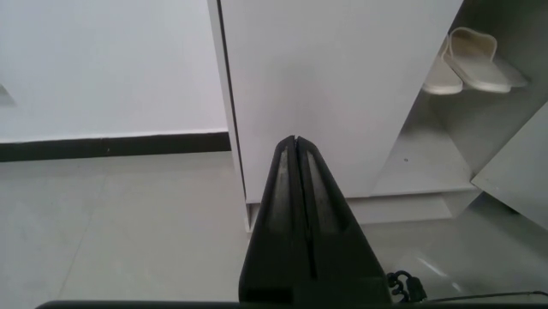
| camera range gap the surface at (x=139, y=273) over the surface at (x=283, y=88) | 299 millimeters |
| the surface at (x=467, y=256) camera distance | 731 millimeters |
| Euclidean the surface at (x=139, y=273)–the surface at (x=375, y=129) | 650 millimeters |
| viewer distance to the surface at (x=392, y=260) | 726 millimeters |
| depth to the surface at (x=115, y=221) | 788 millimeters |
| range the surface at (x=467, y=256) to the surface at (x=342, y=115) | 595 millimeters |
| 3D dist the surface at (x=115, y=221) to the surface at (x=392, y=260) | 763 millimeters |
